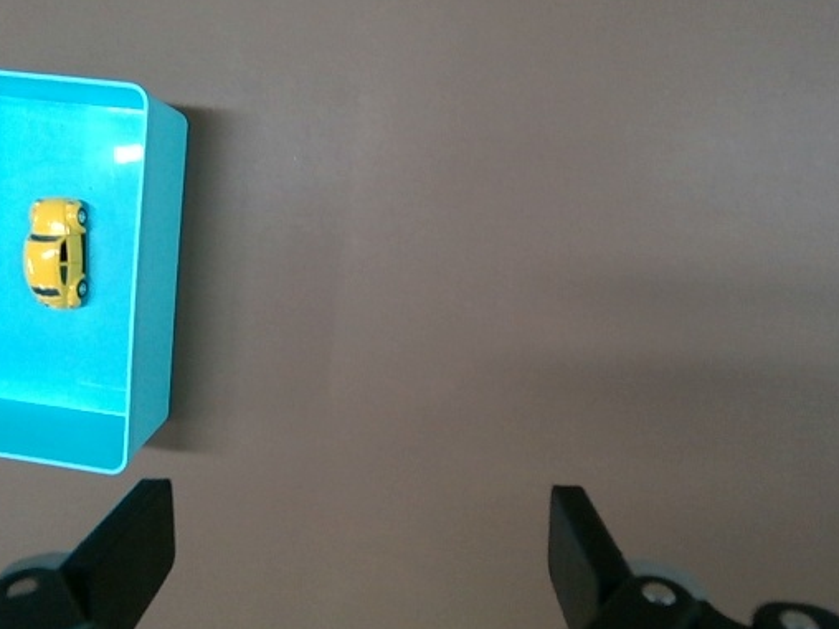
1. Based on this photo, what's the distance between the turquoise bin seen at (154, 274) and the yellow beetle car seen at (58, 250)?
11.0cm
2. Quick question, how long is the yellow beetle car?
10.1cm
